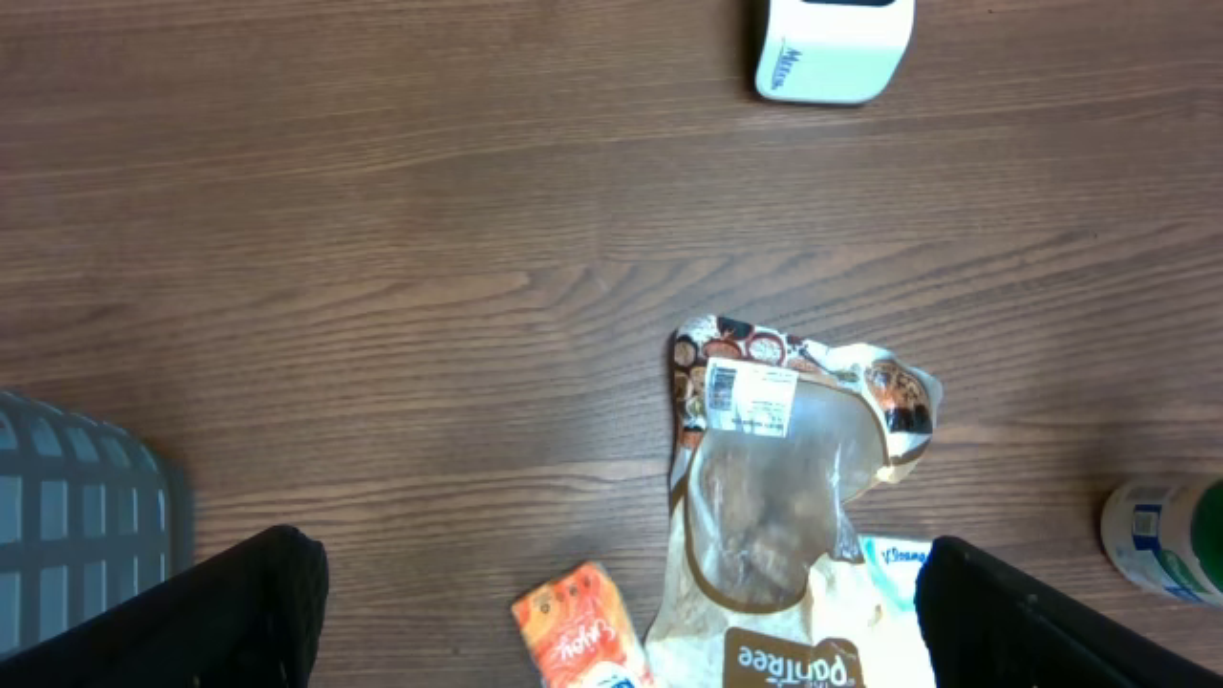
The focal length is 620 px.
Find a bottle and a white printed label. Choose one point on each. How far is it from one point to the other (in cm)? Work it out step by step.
Bottle: pixel (1160, 522), depth ≈ 32.1 cm
White printed label: pixel (750, 388), depth ≈ 32.5 cm
Offset in the image plane ≈ 22.6 cm
Depth offset = 32.5 − 32.1 = 0.4 cm
Distance = √(offset in the image plane² + depth offset²) = √(22.6² + 0.4²) = 22.6 cm
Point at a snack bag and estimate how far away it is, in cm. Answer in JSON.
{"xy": [805, 413], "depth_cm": 31.3}
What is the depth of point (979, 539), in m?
0.364
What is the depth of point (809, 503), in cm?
31.5
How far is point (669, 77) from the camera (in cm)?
43.5
